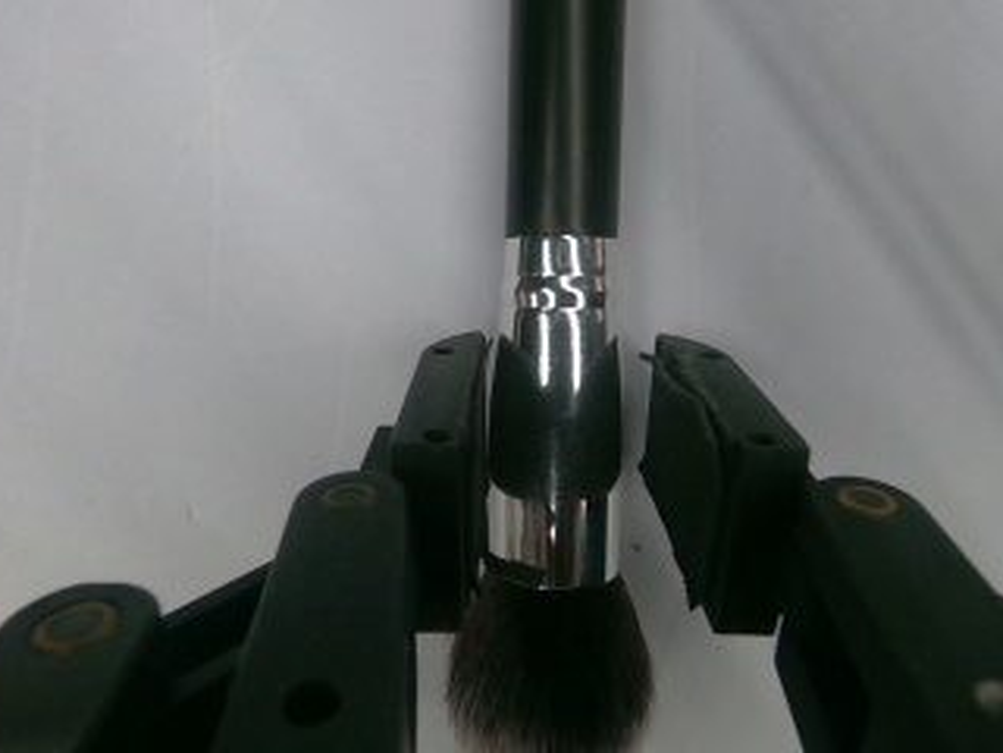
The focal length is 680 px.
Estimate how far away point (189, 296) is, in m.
0.112
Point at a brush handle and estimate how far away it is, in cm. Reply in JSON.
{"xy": [565, 64], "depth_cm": 8.0}
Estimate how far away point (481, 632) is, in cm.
8.9
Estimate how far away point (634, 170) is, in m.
0.107
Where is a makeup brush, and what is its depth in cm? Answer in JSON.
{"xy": [553, 660], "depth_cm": 8.6}
